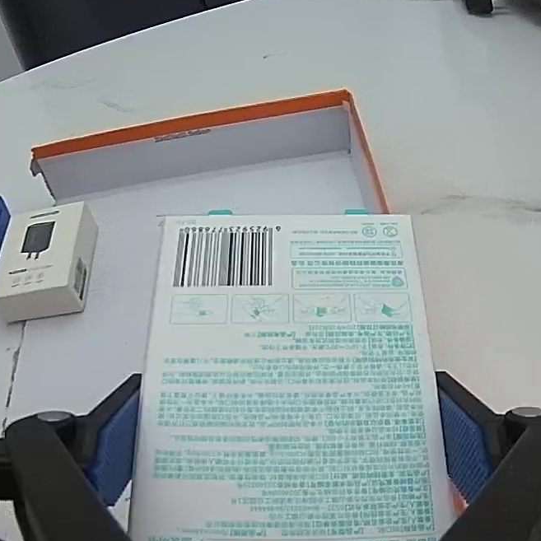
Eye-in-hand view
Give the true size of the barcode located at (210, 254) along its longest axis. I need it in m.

close to 0.023 m

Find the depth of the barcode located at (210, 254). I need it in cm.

Depth: 14.7 cm.

